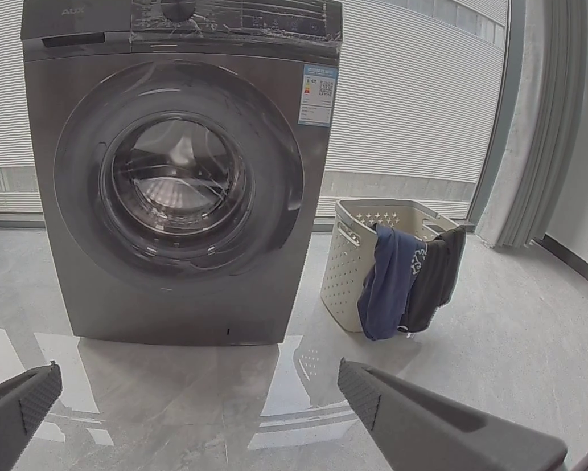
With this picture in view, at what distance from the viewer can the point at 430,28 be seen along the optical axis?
52.78 inches

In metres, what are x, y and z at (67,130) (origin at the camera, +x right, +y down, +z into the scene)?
(-0.399, -0.196, 0.410)

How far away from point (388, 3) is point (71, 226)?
1606 mm

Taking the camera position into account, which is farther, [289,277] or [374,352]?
[374,352]

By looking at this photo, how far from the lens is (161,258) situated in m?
0.59

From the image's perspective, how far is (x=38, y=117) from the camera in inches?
14.92

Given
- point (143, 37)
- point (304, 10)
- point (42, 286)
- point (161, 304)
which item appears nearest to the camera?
point (143, 37)

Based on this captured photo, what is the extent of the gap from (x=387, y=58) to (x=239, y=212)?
124.1 centimetres

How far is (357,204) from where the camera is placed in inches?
39.66

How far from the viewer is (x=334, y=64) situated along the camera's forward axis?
511 mm

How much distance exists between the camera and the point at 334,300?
98.4 centimetres

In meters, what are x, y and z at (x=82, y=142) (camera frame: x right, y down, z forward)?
(-0.378, -0.174, 0.433)

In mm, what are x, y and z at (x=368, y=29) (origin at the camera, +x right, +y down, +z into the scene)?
(407, -933, 1248)

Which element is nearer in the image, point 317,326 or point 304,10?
point 304,10

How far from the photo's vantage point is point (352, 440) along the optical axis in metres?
0.63

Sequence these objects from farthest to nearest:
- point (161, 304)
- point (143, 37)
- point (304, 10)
point (161, 304) > point (304, 10) > point (143, 37)

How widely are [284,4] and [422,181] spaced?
1.53m

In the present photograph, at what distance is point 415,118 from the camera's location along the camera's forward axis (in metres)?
1.54

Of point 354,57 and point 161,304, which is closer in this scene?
point 161,304

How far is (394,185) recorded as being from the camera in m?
1.70

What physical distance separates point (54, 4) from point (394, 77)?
1474mm

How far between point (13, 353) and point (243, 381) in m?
0.63

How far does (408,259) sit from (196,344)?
59.6 centimetres
